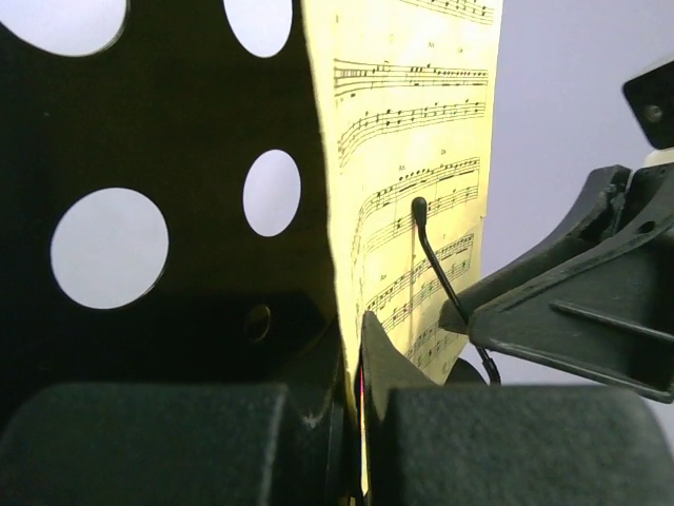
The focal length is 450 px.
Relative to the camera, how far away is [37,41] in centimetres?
6.8

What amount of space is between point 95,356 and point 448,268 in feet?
0.561

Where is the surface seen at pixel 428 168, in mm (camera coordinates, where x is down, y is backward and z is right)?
(-36, -190, 39)

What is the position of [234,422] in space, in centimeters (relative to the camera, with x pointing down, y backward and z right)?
(1.2, -3.3, -0.7)

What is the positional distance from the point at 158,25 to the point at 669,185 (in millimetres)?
189

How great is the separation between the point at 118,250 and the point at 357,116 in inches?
3.32

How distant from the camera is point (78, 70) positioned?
0.073 metres

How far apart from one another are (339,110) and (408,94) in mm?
47

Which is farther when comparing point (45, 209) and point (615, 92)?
point (615, 92)

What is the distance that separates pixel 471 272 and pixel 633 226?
0.087 metres

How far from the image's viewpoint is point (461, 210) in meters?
0.223

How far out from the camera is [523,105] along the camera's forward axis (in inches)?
23.03

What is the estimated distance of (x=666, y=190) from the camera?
0.568 feet

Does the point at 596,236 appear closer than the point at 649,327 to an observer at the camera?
No

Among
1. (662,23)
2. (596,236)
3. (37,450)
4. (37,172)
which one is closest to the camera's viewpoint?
(37,450)

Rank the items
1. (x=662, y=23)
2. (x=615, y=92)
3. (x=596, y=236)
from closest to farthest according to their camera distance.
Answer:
(x=596, y=236) → (x=662, y=23) → (x=615, y=92)

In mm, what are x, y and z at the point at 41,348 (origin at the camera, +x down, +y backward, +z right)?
(16, -76, -48)

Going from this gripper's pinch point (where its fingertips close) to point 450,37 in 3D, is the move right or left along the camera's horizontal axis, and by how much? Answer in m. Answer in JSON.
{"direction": "right", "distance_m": 0.038}

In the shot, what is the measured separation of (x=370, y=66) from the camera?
0.468ft

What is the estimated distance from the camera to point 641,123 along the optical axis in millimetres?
224

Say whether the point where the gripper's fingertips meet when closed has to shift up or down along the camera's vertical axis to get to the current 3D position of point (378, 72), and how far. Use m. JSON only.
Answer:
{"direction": "up", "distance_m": 0.079}

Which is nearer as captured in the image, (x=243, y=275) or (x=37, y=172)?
(x=37, y=172)

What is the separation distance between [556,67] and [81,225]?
620mm

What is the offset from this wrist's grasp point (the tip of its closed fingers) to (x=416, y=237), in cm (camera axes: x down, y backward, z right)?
(-2.7, -4.6, 2.8)

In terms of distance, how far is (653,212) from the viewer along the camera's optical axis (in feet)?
0.561

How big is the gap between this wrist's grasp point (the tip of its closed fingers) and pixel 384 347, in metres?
0.044

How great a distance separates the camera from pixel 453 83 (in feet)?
0.624
